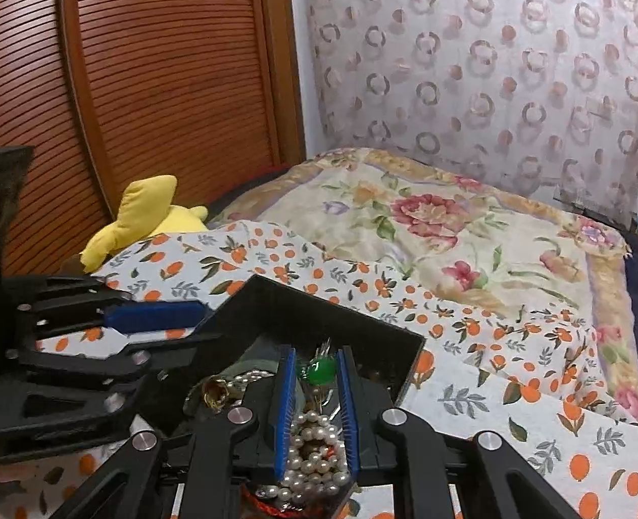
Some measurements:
1. Distance from camera to the surface at <510, 52> minus distance to the surface at <416, 486>: what is it?
(1) 56.4 cm
(2) 113.7 cm
(2) 113.7 cm
2. Tell me the distance between the surface at <532, 310> and the surface at <510, 52>.
(1) 277.9 cm
(2) 151.3 cm
(2) 151.3 cm
3. Checking: how far is the surface at <394, 355> from the surface at <545, 177>?
(1) 405.4 cm
(2) 191.3 cm
(2) 191.3 cm
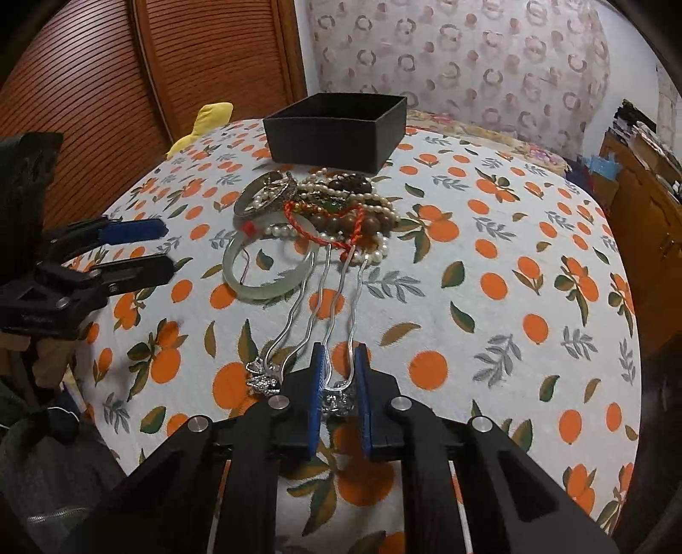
4. Distance from camera to the surface at <415, 229> minus distance to the surface at <264, 420>: what is it?
(1) 6.1 cm
(2) 12.1 cm
(2) 12.1 cm
5. Tell me the distance between the surface at <279, 300> and the surface at <415, 229>.
(1) 11.2 cm
(2) 6.1 cm
(1) 11.2 cm
6. Checking: how far is the surface at <400, 122> from the surface at <190, 250>?
(1) 58.0 cm
(2) 12.0 cm
(3) 26.4 cm
(3) 26.4 cm
